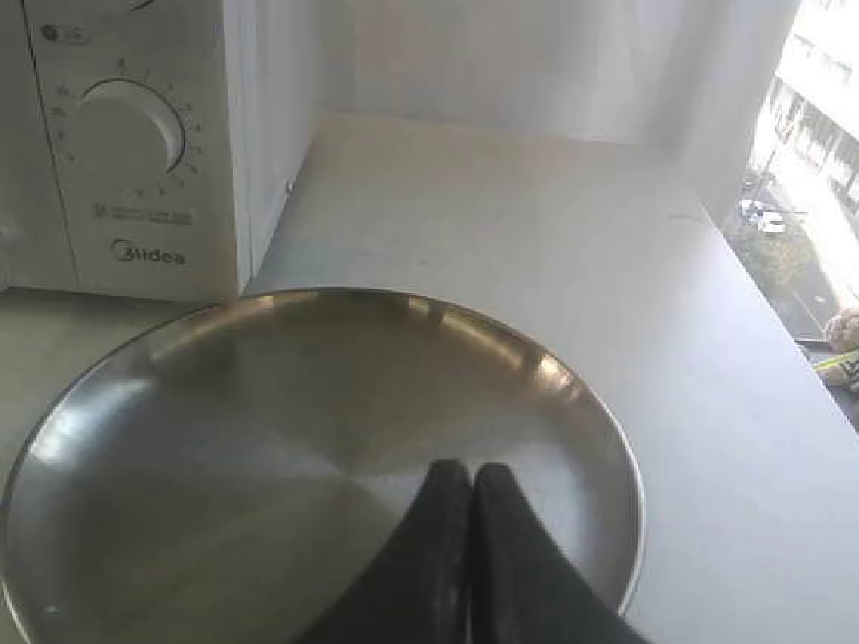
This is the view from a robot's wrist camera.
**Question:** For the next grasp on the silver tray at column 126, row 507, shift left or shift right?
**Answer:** left

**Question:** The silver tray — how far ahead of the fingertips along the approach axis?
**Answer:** 0.139m

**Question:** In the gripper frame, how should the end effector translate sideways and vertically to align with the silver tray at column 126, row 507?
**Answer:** left 0.130m and down 0.091m

